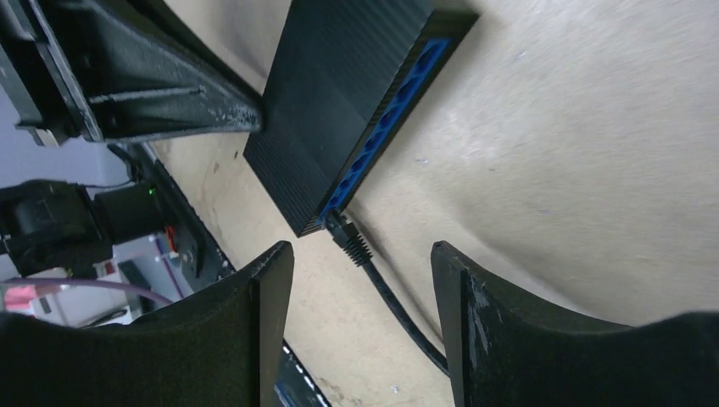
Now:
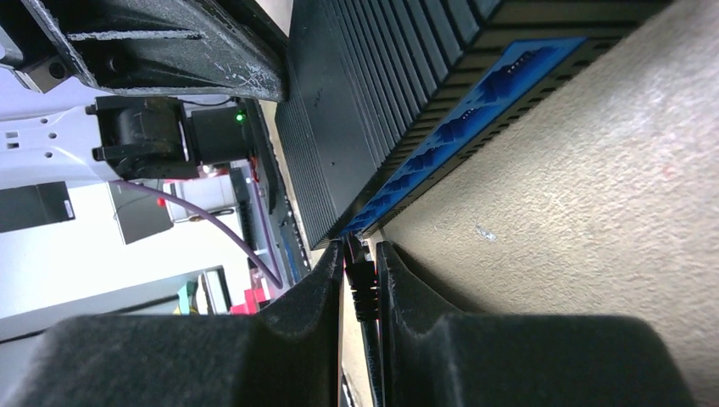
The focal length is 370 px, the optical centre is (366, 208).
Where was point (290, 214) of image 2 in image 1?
[226, 264]
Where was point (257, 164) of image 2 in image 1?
[175, 232]
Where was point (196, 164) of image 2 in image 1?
[111, 242]
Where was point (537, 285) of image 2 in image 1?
[459, 170]
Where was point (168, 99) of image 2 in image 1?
[69, 185]
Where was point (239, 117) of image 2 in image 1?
[150, 191]
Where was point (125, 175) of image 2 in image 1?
[24, 270]
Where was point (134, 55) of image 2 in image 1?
[128, 108]
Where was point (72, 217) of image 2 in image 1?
out of view
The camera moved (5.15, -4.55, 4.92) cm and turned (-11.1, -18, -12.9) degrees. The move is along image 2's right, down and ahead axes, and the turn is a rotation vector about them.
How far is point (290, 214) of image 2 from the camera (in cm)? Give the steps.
Match in image 1: (226, 264)
Lens distortion: small
With the camera's turn undone = (226, 264) rotated by (11.1, 18, 12.9) degrees = (348, 173)
Shift in x = 348 - 290 = 58 px
Pixels from centre = 348 - 366 = -18 px
Depth = (focal length * move right - pixels from centre * move ahead) / shift = (370 * 5.15 - (-18) * 4.92) / 58 = (1905.5 - (-88.56)) / 58 = 1994.06 / 58 = 34.4 cm
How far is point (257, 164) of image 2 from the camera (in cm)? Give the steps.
Match in image 1: (175, 232)
Lens distortion: small
With the camera's turn undone = (175, 232) rotated by (11.1, 18, 12.9) degrees = (310, 134)
Shift in x = 310 - 257 = 53 px
Pixels from centre = 310 - 366 = -56 px
Depth = (focal length * move right - pixels from centre * move ahead) / shift = (370 * 5.15 - (-56) * 4.92) / 53 = (1905.5 - (-275.52)) / 53 = 2181.02 / 53 = 41.2 cm
